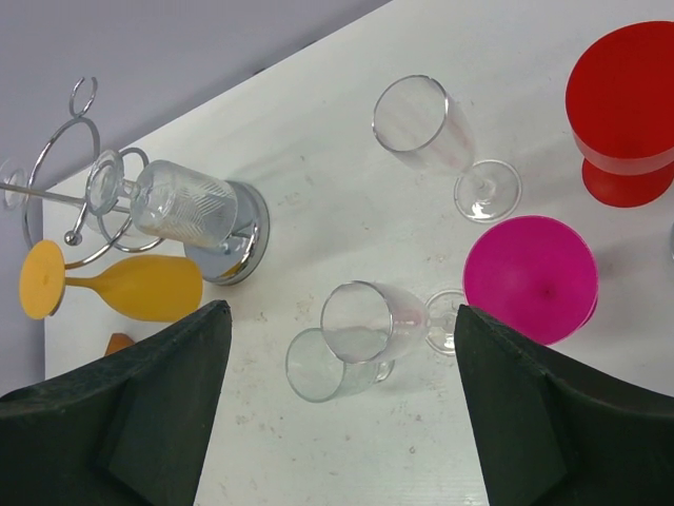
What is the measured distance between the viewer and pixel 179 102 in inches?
28.73

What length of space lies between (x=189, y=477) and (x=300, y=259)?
18.77 inches

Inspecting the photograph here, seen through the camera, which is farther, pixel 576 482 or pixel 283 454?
pixel 283 454

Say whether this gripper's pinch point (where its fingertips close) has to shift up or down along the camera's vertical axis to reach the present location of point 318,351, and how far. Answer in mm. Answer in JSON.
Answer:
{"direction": "down", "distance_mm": 73}

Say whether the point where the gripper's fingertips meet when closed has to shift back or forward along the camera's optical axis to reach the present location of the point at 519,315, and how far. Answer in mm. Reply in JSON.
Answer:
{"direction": "forward", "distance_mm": 144}

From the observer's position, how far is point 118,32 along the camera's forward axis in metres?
0.570

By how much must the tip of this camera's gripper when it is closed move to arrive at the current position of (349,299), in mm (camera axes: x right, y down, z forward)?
(7, 13, 150)

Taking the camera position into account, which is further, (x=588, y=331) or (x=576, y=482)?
(x=588, y=331)

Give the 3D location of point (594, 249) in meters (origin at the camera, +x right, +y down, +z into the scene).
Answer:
(0.239, -0.003, 0.415)

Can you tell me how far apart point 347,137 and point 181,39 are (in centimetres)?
25.5

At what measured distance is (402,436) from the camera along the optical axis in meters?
0.485

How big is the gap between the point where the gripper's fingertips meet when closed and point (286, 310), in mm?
445

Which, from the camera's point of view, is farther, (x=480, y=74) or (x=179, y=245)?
(x=179, y=245)

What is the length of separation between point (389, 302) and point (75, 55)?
1.846 ft

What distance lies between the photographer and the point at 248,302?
2.037 feet

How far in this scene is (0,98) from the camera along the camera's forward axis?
0.657 metres

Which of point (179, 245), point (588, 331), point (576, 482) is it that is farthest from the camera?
point (179, 245)

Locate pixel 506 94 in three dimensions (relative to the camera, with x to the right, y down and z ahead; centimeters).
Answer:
(17.9, -16.8, 47.6)

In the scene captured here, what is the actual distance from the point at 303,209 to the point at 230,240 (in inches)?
4.57

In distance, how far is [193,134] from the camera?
725 millimetres

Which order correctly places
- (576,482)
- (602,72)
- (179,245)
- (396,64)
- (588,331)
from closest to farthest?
(576,482) < (602,72) < (588,331) < (396,64) < (179,245)

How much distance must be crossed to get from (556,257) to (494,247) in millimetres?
39

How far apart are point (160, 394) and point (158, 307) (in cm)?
46.0

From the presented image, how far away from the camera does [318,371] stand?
422 mm

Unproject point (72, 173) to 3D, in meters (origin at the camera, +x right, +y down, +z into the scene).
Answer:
(-0.514, -0.154, 0.896)

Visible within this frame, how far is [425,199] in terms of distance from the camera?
1.666 feet

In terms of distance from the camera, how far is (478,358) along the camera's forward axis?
122 millimetres
